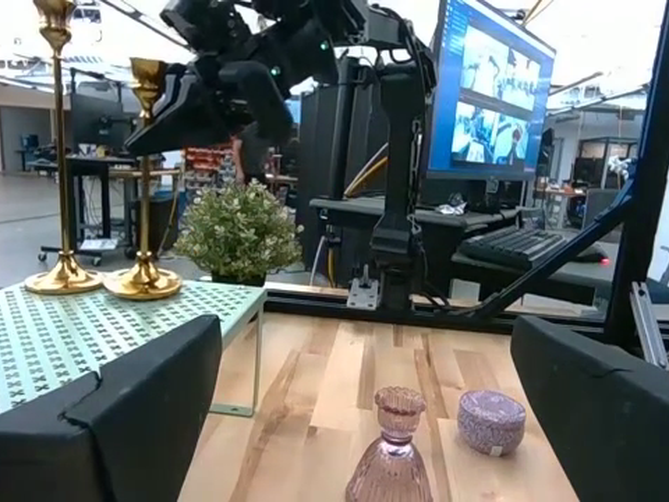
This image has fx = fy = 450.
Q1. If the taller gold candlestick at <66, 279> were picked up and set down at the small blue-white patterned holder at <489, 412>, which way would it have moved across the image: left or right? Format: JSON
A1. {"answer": "right"}

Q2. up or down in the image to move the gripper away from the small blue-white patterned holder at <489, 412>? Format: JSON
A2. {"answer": "up"}

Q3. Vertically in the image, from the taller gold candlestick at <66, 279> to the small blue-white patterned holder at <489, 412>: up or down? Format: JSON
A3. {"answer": "down"}

